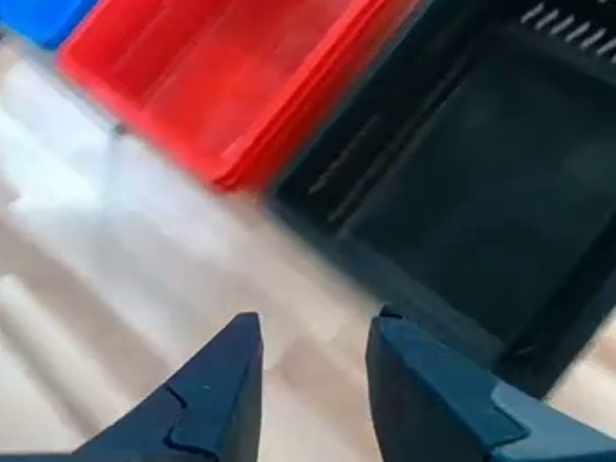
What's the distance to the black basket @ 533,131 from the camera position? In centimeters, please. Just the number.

25.0

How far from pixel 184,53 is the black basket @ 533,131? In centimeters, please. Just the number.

18.6

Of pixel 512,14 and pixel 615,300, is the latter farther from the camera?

nope

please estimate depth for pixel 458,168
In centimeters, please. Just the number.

25.2

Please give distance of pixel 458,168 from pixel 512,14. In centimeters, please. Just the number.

7.2

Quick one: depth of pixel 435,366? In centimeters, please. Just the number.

8.2

